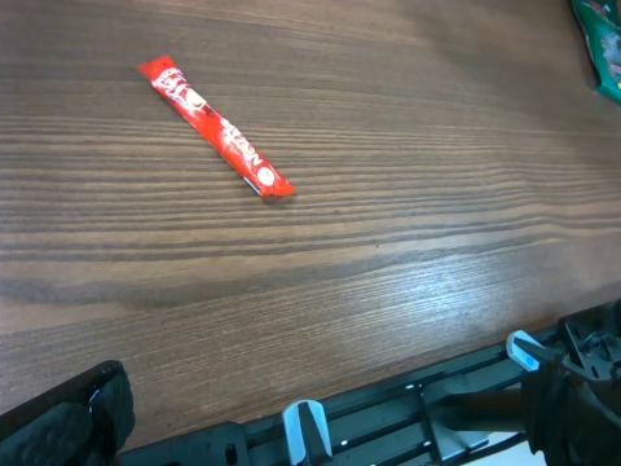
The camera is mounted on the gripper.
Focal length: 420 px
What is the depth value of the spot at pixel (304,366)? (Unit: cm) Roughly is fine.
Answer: 30
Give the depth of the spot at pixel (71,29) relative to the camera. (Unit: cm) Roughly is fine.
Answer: 34
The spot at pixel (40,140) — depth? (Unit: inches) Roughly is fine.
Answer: 12
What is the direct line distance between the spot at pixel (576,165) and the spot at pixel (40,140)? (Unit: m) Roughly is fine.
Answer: 0.57
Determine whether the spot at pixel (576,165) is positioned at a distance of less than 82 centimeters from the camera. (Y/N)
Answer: Y
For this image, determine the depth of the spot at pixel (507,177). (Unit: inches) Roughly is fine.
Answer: 18
